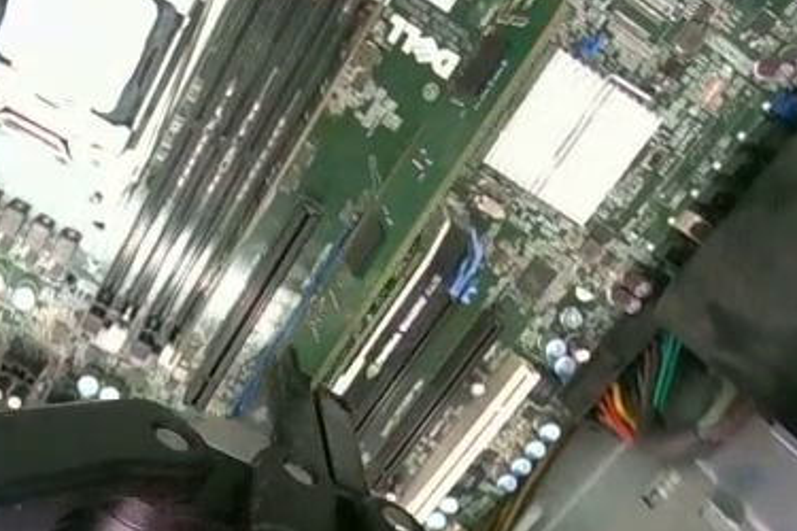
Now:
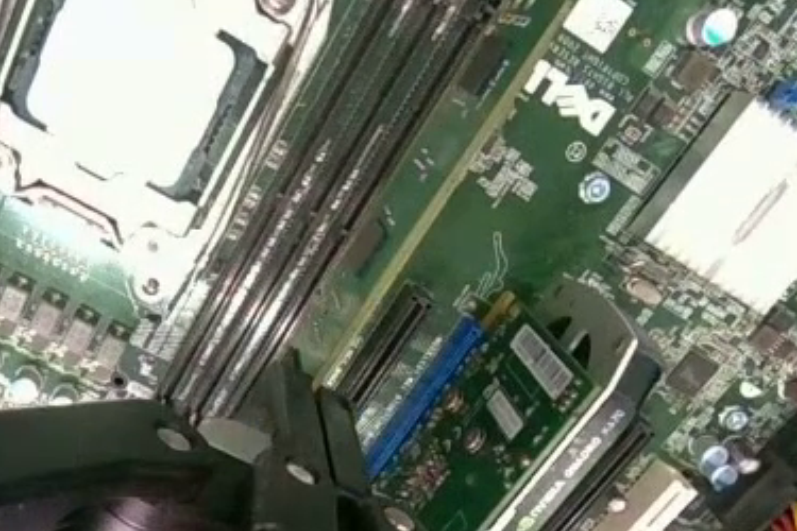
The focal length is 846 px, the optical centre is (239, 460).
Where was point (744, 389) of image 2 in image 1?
[579, 293]
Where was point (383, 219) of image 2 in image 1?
[279, 144]
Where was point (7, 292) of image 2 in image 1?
out of view
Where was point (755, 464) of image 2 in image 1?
[587, 354]
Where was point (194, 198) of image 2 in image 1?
[128, 123]
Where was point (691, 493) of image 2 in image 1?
[535, 378]
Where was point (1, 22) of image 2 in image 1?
out of view
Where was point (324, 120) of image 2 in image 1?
[229, 61]
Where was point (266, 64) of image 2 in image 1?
[183, 16]
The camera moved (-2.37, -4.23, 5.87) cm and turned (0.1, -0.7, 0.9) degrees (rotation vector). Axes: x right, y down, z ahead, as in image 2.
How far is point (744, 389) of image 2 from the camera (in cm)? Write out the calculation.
Same point in image 1: (579, 293)
Lens distortion: small
Without the rotation = (579, 293) rotated by (-0.1, 0.7, -0.9) degrees = (588, 288)
Disparity in x = 588 - 744 = -156 px
Pixels from centre = 588 - 239 = 349 px
Depth = (focal length * move right - pixels from centre * move ahead) / disparity = (846 * (-2.37) - 349 * 5.87) / (-156) = (-2005.02 - 2048.63) / (-156) = -4053.65 / (-156) = 26.0 cm
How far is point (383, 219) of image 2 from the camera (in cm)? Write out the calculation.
Same point in image 1: (279, 144)
Lens distortion: small
Without the rotation = (279, 144) rotated by (-0.1, 0.7, -0.9) degrees = (284, 145)
Disparity in x = 284 - 383 = -99 px
Pixels from centre = 284 - 239 = 45 px
Depth = (focal length * move right - pixels from centre * move ahead) / disparity = (846 * (-2.37) - 45 * 5.87) / (-99) = (-2005.02 - 264.15) / (-99) = -2269.17 / (-99) = 22.9 cm
